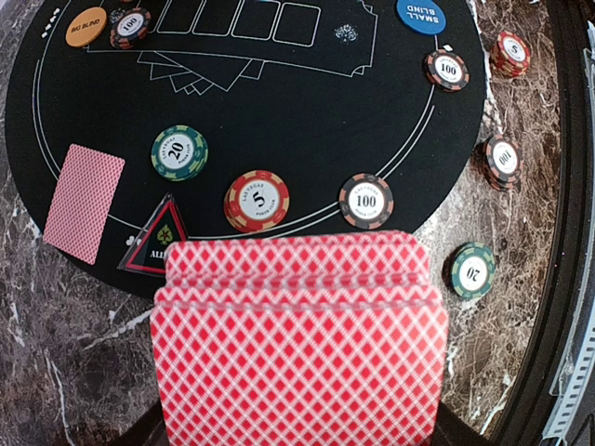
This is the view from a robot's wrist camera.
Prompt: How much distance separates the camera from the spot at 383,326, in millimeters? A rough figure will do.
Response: 59 millimeters

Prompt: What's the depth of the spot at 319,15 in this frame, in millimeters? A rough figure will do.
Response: 233 millimeters

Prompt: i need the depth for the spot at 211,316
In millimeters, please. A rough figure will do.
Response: 61 millimeters

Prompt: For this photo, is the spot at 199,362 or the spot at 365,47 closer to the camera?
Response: the spot at 199,362

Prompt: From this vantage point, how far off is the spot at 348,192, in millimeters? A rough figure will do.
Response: 222 millimeters

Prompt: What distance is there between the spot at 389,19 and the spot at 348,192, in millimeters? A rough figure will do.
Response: 166 millimeters

